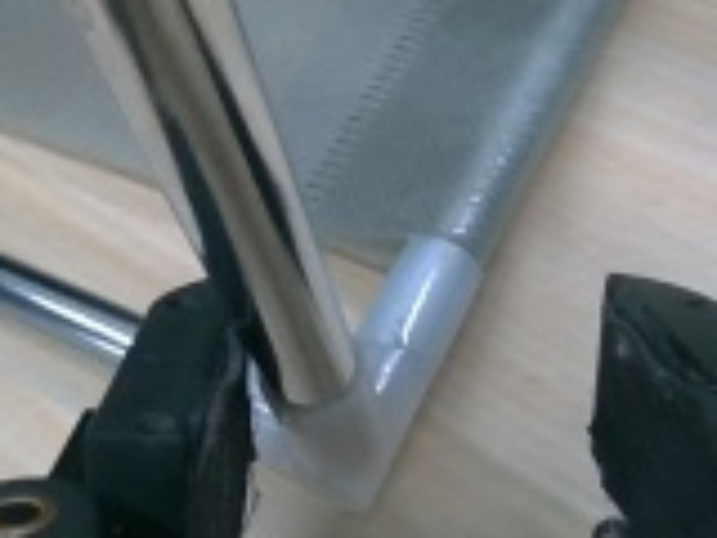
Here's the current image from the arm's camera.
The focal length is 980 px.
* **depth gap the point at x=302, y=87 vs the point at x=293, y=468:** 5.2 cm
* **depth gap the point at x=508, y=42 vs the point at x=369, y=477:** 4.3 cm
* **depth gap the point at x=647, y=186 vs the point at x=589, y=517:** 2.5 cm
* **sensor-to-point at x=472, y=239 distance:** 14.2 cm
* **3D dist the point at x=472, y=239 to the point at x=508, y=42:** 4.2 cm
